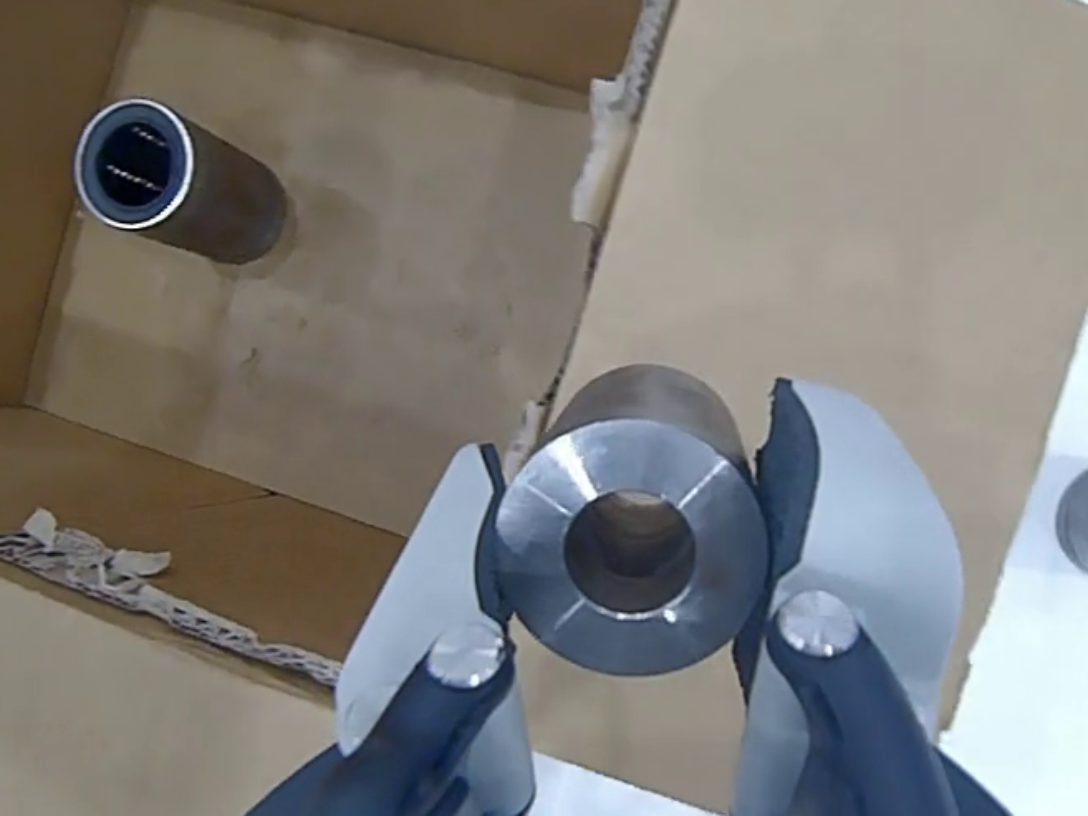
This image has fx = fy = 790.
(1) Grasp planning: width of the short grey steel cylinder located at column 176, row 184?
Solution: About 0.047m, judging by the image.
